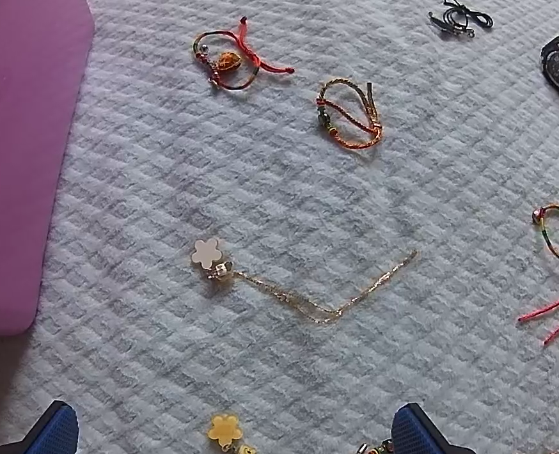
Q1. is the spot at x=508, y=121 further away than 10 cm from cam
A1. yes

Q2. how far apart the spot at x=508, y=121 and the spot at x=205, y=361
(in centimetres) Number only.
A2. 30.7

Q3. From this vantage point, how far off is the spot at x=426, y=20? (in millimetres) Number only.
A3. 325

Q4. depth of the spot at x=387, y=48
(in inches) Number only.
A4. 12.1

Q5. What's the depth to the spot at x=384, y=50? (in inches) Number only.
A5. 12.1

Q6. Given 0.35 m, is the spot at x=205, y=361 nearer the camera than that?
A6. yes

